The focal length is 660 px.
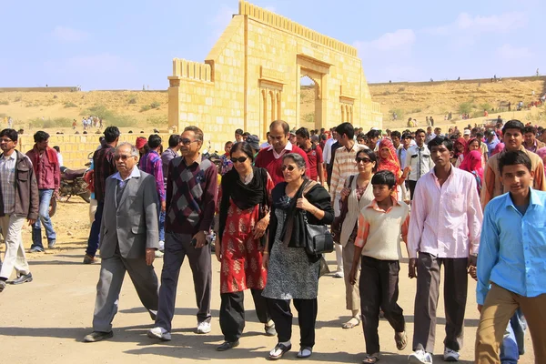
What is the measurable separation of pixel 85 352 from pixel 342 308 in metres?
2.59

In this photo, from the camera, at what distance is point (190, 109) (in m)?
19.0

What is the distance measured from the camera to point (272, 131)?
637 cm

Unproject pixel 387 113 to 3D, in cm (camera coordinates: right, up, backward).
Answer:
(1171, 704, -6756)

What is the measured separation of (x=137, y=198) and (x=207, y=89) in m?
14.2

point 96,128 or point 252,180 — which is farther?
point 96,128

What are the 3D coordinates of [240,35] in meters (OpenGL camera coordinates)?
(-1.04, 4.75, -21.31)

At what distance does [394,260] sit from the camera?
16.9ft

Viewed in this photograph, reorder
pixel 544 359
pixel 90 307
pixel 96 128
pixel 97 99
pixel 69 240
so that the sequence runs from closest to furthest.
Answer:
1. pixel 544 359
2. pixel 90 307
3. pixel 69 240
4. pixel 96 128
5. pixel 97 99

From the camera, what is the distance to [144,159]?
9531 mm

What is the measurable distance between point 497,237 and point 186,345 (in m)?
2.80

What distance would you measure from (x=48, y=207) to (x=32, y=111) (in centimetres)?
5369

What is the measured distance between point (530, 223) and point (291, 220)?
1845 mm

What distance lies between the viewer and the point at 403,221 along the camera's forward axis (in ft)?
17.7

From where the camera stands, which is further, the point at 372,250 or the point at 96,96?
the point at 96,96

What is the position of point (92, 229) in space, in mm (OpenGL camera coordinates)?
(-2443, -646, -8914)

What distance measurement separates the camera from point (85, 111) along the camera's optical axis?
59281mm

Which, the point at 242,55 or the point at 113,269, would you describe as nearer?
the point at 113,269

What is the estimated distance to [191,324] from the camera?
20.3ft

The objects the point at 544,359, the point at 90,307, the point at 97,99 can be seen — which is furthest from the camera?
the point at 97,99

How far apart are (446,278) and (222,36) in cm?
1674

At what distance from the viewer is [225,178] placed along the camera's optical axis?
5578mm

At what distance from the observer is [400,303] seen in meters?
6.80
